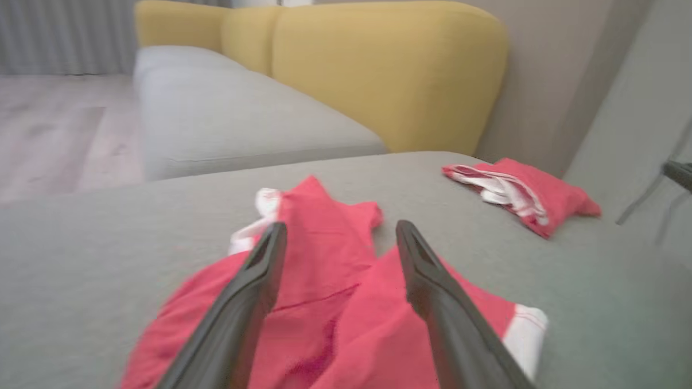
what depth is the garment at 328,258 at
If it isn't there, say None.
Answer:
218 millimetres
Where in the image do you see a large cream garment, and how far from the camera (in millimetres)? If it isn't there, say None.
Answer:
None
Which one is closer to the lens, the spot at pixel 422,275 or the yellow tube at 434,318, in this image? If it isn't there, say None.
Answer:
None
